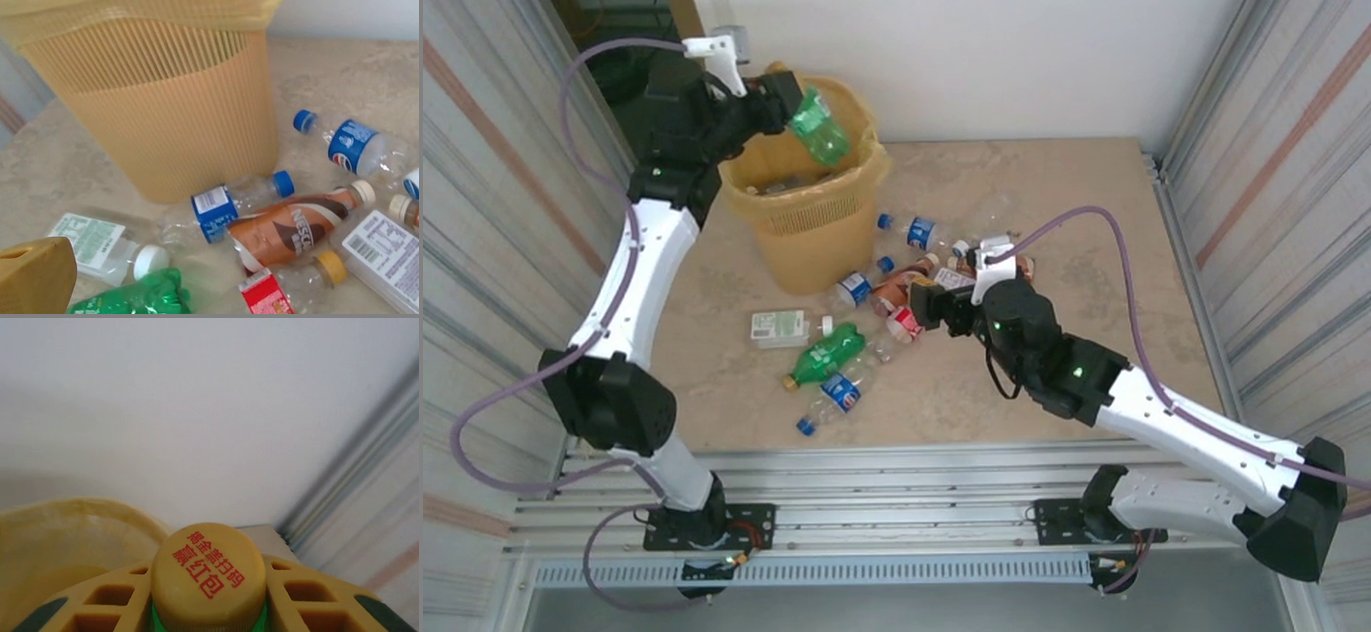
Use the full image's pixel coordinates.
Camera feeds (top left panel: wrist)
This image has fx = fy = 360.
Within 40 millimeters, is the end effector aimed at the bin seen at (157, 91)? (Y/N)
N
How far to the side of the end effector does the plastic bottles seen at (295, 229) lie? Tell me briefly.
Roughly 40 millimeters right.
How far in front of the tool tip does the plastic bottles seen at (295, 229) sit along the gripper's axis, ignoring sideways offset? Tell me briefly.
200 millimeters along the approach axis.
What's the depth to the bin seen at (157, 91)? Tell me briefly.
Somewhere near 324 millimeters.
